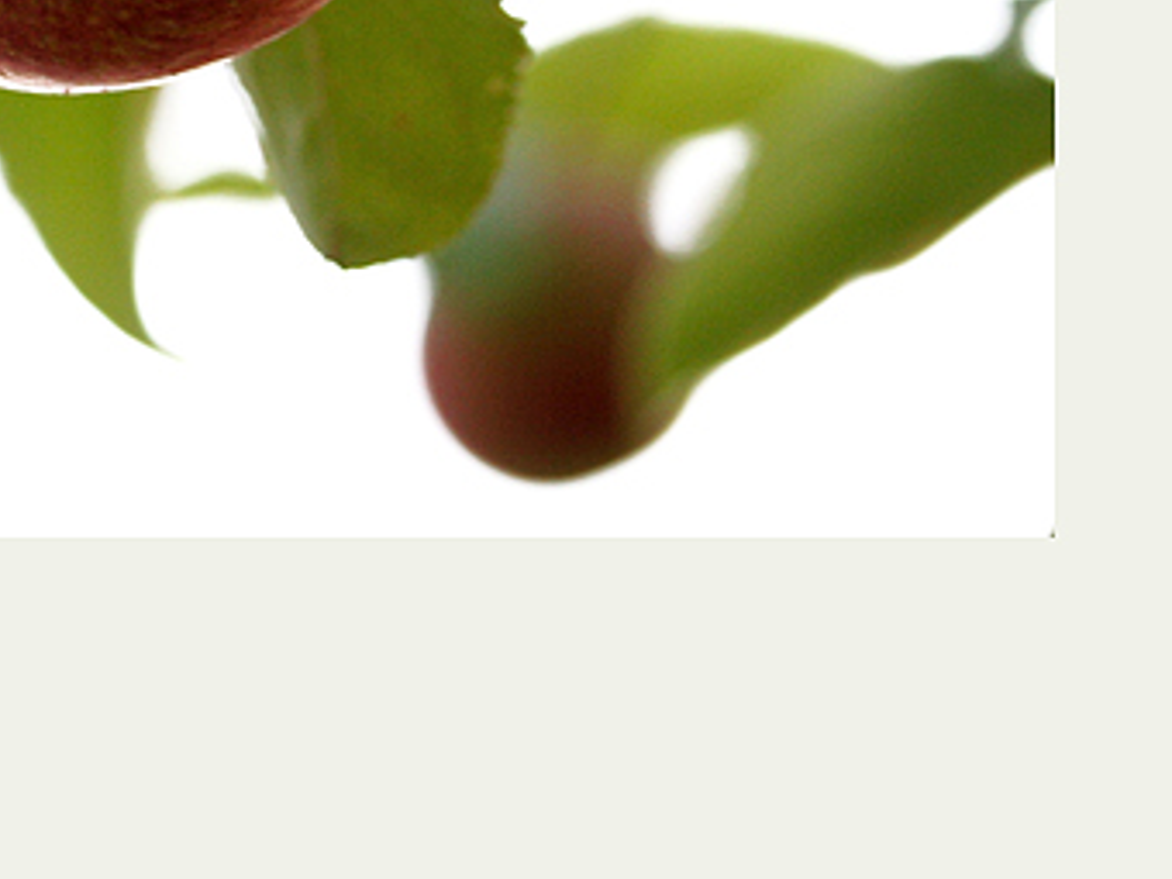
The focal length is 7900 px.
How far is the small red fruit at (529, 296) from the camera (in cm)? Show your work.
Edges: (540, 148), (540, 482)
Actual size ≈ 5.9 cm
Size in the image = 482 − 148 = 334 px
Distance = focal length × actual size ÷ size in the image = 7900 × 5.9 ÷ 334 = 139.6 cm
